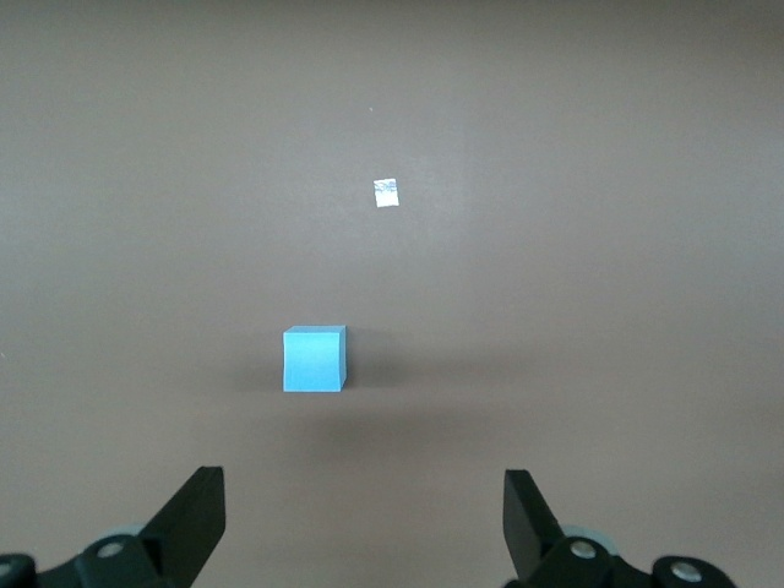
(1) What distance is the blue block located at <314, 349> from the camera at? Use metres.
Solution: The blue block located at <314, 349> sits about 0.484 m away.
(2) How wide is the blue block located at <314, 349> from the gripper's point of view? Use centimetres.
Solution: About 6.1 cm across.
